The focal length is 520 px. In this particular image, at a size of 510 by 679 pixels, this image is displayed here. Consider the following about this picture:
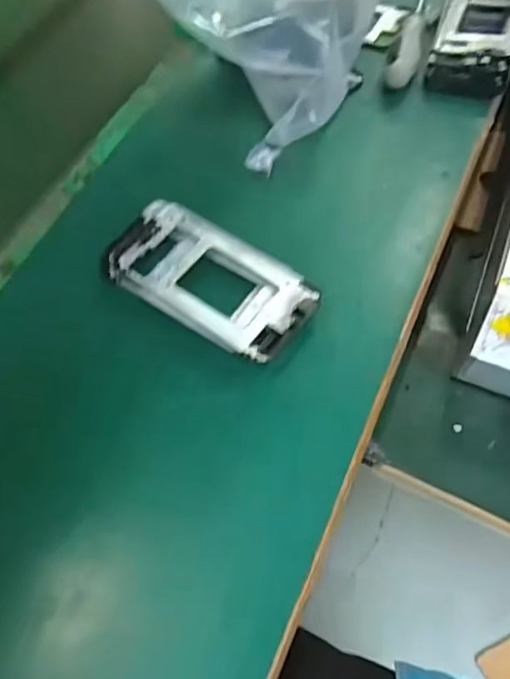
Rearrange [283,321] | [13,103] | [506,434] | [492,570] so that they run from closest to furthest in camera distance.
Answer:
[283,321] → [506,434] → [13,103] → [492,570]

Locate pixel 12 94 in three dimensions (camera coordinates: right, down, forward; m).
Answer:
(-0.366, -0.370, 0.787)

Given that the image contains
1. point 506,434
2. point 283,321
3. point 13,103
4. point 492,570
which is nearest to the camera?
point 283,321

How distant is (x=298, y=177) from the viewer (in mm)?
477

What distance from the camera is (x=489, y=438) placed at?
1.608 ft

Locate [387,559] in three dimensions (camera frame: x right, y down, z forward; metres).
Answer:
(0.257, 0.427, 1.011)

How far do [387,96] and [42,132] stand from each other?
1.928 ft

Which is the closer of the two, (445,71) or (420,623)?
(445,71)

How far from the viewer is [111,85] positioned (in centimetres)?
89.2

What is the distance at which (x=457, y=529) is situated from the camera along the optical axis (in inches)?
39.45

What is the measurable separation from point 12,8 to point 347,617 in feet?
3.777

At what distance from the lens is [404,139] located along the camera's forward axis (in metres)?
0.488

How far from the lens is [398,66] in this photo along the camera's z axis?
0.493 m

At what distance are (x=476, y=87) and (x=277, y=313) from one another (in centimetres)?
31.2

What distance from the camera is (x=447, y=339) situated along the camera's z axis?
536 millimetres

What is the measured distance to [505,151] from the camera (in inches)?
25.53

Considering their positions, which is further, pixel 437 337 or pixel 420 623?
pixel 420 623

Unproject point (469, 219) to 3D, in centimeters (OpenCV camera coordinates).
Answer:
(24.7, -13.9, 60.2)

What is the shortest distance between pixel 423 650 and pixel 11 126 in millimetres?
1144

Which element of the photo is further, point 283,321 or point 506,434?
point 506,434

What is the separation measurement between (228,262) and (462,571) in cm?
85.9

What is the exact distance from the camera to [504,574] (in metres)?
0.957

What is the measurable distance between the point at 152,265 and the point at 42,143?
571 mm
